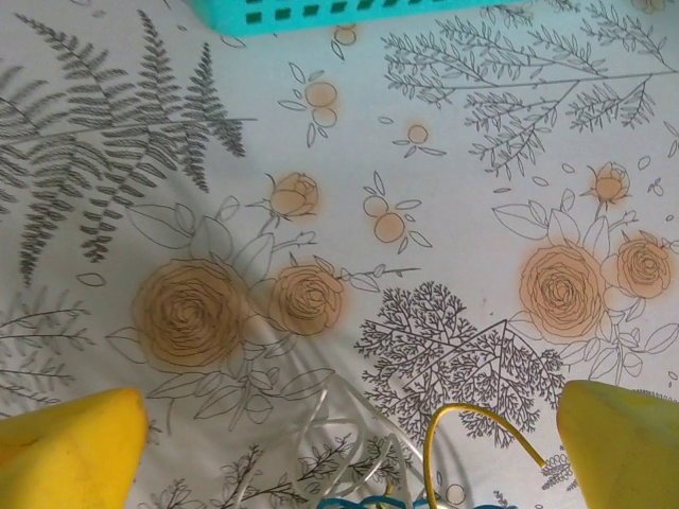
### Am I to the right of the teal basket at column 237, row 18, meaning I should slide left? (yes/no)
Yes.

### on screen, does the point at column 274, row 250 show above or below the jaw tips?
Above.

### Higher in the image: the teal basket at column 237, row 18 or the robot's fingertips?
The teal basket at column 237, row 18.

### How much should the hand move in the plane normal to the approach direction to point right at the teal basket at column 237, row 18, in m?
left: 0.04, up: 0.08

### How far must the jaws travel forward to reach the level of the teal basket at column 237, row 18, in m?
0.10

